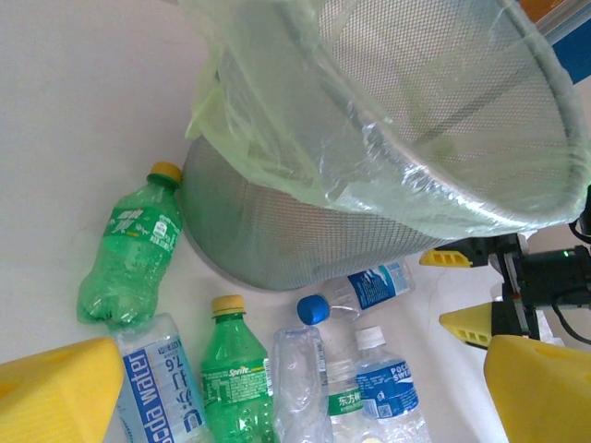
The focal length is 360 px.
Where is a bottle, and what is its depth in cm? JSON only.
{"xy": [117, 293], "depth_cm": 28.4}
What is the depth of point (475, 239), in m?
0.35
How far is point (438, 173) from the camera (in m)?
0.15
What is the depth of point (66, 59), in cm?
39.2
